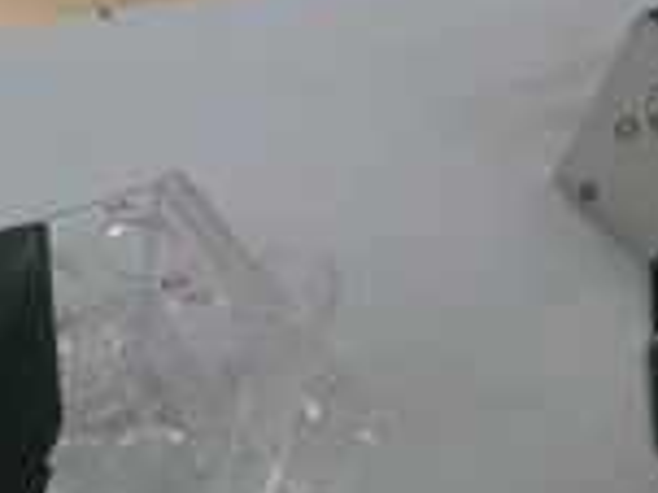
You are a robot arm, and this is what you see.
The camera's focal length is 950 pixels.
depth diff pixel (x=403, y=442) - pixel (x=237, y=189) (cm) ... -5.6
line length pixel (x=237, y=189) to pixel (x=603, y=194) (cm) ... 13.0
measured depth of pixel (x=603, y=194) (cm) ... 34.2
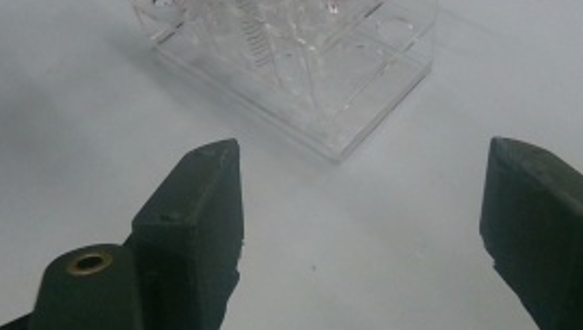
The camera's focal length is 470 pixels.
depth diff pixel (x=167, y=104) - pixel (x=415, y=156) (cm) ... 4.9
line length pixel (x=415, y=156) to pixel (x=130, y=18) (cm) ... 21.8
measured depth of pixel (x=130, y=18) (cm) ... 32.6
